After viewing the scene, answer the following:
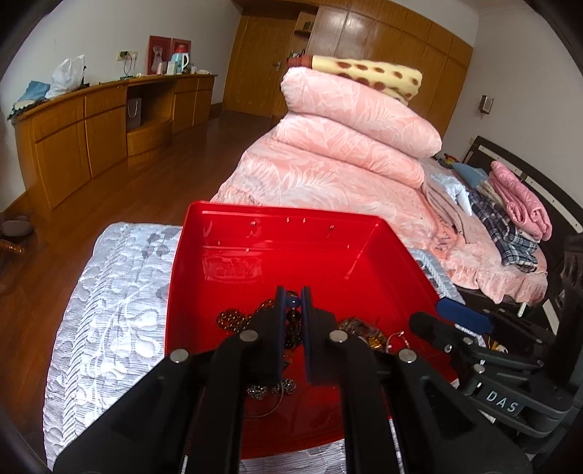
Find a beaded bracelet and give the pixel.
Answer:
(291, 310)

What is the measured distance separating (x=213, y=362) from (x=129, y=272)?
0.212 metres

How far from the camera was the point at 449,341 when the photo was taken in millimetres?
101

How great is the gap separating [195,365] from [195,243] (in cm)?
18.2

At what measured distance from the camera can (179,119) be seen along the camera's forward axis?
1745 millimetres

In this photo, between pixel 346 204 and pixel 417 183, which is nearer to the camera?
pixel 346 204

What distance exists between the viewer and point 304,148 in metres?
0.782

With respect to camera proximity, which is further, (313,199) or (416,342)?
(313,199)

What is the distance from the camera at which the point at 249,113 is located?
3.340m

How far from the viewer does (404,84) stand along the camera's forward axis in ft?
2.067

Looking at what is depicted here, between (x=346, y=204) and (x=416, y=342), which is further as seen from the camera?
(x=346, y=204)

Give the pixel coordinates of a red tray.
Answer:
(277, 222)

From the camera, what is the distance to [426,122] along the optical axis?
68.8 centimetres

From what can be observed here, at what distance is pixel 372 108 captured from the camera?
64.6cm

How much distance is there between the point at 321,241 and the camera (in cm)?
29.7

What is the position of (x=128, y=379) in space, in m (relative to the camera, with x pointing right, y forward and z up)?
(-0.139, 0.123, -0.118)

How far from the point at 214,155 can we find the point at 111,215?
102.6 centimetres

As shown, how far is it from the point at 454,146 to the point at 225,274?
11.209 ft

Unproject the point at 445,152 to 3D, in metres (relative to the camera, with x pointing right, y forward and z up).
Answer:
(2.229, 2.552, 1.276)
